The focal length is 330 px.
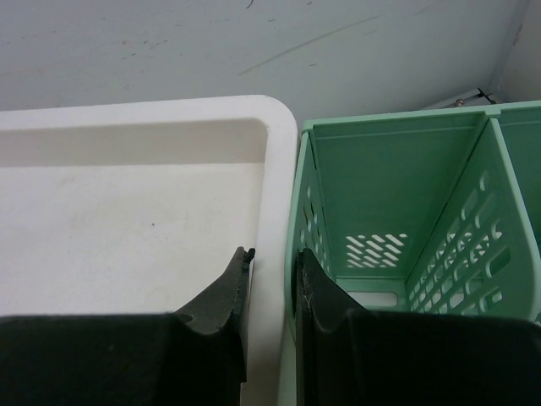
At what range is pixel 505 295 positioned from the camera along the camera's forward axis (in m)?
0.135

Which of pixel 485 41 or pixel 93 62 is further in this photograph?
pixel 485 41

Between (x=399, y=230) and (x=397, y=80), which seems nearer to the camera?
(x=399, y=230)

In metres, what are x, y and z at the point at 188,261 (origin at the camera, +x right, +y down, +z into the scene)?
(-0.045, 0.030, 0.175)

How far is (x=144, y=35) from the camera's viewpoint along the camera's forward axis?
324 millimetres

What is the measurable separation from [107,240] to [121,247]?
1.0cm

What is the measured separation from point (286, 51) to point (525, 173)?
0.918 feet

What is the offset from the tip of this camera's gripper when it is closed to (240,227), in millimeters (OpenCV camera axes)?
(-16, -12, 30)

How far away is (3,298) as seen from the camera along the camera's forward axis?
0.183m

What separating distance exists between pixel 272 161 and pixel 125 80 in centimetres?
28.5

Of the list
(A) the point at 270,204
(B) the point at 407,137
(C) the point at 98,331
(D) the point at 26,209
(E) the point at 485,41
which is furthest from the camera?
(E) the point at 485,41

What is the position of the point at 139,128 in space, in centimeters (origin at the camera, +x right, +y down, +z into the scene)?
(-7.1, -4.0, 17.3)

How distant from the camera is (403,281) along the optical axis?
1.176 feet

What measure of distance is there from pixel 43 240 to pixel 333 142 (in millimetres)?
177

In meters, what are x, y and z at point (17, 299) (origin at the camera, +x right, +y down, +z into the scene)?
(-0.142, 0.052, 0.182)

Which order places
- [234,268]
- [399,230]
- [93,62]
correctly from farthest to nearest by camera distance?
[93,62] → [399,230] → [234,268]

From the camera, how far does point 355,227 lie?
273mm

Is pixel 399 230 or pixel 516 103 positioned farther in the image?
pixel 399 230

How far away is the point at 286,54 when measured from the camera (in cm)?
38.3

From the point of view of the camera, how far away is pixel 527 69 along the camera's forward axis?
48.0 cm

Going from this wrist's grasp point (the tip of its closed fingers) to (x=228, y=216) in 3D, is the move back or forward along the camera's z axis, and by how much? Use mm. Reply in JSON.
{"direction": "forward", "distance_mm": 33}

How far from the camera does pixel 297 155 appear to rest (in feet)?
0.544

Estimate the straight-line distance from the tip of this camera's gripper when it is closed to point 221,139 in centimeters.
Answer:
7.0

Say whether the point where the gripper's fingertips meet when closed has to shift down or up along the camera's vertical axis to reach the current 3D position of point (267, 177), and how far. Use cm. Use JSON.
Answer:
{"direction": "up", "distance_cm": 3.6}

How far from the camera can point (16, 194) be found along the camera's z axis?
8.17 inches

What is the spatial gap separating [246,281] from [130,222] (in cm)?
10.4

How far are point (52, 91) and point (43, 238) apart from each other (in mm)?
229
